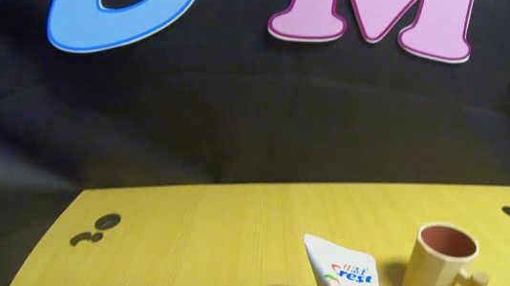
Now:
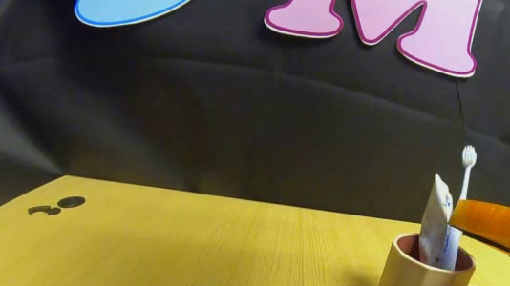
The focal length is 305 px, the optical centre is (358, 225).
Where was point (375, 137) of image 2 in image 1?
[380, 121]
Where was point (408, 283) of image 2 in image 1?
[430, 267]
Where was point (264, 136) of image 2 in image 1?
[278, 131]
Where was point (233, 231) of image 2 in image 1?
[272, 224]
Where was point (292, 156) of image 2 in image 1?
[307, 145]
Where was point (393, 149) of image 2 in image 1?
[396, 130]
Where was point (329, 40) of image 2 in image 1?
[334, 42]
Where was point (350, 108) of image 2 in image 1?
[356, 98]
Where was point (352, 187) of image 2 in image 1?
[362, 165]
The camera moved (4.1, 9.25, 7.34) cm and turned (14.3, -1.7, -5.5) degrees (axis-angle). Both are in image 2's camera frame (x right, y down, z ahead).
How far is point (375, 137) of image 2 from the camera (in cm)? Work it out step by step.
In image 1: (380, 121)
Lens distortion: too large to triangulate
Depth by eye ≈ 48.3 cm
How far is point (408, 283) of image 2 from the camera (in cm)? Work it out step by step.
In image 1: (430, 267)
Lens distortion: too large to triangulate
Depth by eye ≈ 22.5 cm
